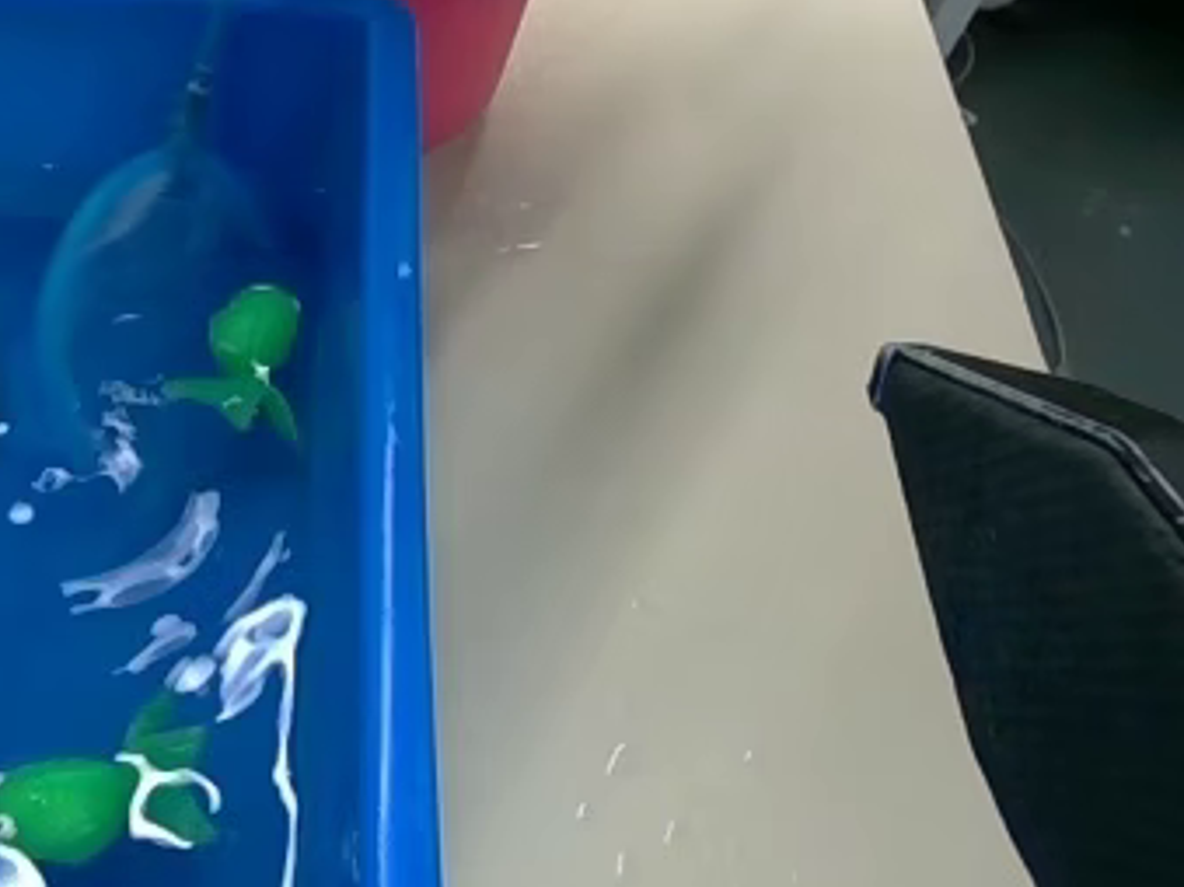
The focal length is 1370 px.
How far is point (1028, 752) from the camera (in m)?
0.080
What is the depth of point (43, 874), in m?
0.218
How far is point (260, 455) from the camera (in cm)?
27.7
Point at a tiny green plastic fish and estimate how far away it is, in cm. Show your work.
Position in the image: (249, 336)
Opposite edges: (227, 420), (289, 290)
Size in pixels = √((289 - 227)² + (420 - 290)²) = 144 px
True size ≈ 3.1 cm
Depth = focal length · true size / size in pixels = 1370 · 3.1 / 144 = 29.5 cm
